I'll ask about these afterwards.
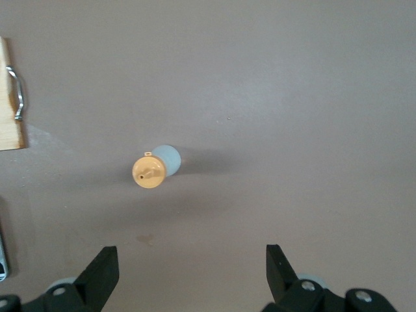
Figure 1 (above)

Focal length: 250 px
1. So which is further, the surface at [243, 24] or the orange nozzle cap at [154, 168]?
The surface at [243, 24].
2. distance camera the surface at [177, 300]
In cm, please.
60.7 cm.
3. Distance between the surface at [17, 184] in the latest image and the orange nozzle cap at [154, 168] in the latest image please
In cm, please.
39.7 cm.
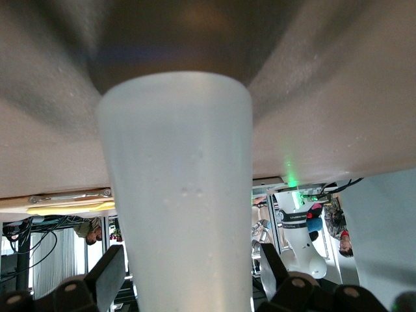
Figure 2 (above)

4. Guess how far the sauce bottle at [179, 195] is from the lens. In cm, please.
10.7 cm.
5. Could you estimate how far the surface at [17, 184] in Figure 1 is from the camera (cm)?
57.7 cm.
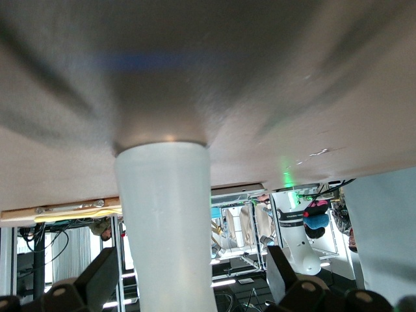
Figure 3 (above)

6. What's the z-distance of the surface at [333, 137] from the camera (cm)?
22.4 cm.
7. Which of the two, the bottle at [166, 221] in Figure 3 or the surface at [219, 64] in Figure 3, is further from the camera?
The bottle at [166, 221] in Figure 3.
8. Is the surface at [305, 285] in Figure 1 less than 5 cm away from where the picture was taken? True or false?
False.
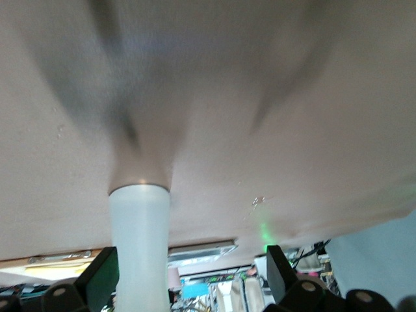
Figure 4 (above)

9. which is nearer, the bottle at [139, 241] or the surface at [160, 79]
The surface at [160, 79].
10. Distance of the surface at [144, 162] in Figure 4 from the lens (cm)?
23.2 cm.
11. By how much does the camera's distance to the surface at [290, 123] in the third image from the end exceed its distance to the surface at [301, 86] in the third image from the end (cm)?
6.2 cm.
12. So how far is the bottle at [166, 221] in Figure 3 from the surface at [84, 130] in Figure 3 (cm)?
7.2 cm.
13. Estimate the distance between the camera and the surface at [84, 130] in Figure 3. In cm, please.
12.5 cm.
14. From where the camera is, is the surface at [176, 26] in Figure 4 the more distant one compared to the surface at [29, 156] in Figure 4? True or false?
False.
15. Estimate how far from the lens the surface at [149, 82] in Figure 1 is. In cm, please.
55.1 cm.
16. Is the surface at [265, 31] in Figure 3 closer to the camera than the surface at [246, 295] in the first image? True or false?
True.
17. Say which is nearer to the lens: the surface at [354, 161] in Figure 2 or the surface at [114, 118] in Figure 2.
The surface at [114, 118] in Figure 2.
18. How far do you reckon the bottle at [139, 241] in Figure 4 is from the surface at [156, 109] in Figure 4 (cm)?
14.6 cm.
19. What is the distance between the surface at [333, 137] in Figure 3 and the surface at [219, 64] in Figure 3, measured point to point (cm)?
17.8 cm.
